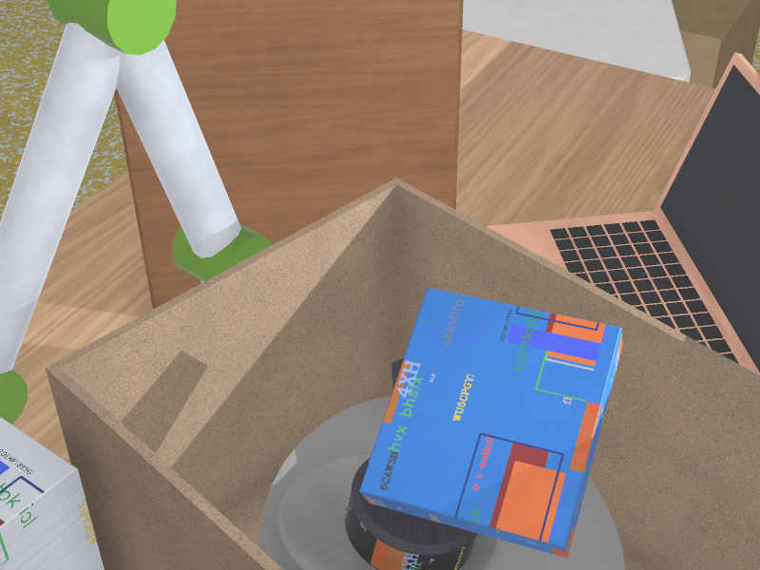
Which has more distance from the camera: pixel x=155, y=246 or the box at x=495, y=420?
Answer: It's pixel x=155, y=246.
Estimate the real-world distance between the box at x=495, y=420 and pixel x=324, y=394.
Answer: Estimated: 25.7 centimeters.
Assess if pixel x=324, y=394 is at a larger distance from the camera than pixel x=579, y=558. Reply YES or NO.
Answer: YES
